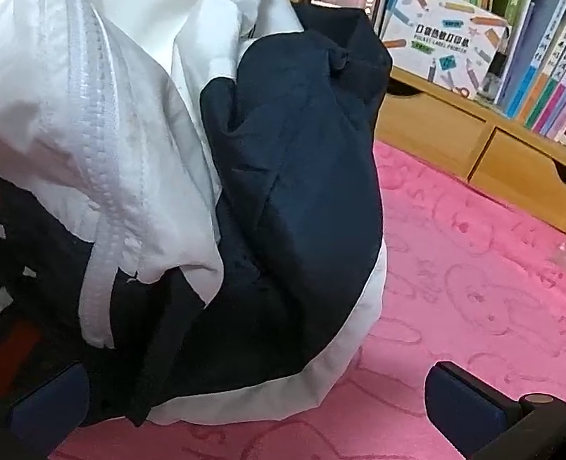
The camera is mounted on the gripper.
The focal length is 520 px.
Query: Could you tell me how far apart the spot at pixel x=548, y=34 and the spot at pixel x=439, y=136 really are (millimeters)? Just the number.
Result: 166
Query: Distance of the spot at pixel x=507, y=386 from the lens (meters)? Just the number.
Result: 0.313
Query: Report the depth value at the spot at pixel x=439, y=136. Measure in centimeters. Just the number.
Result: 53.1
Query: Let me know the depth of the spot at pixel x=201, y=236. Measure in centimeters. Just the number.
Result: 16.1
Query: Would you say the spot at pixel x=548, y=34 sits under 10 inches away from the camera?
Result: no
